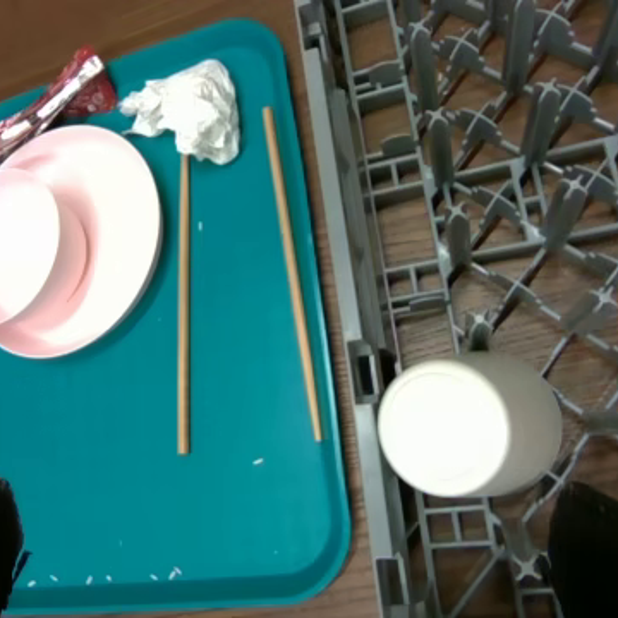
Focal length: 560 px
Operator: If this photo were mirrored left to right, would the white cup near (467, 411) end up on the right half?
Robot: no
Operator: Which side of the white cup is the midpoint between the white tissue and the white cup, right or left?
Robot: left
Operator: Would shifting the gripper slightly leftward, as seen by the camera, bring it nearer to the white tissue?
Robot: yes
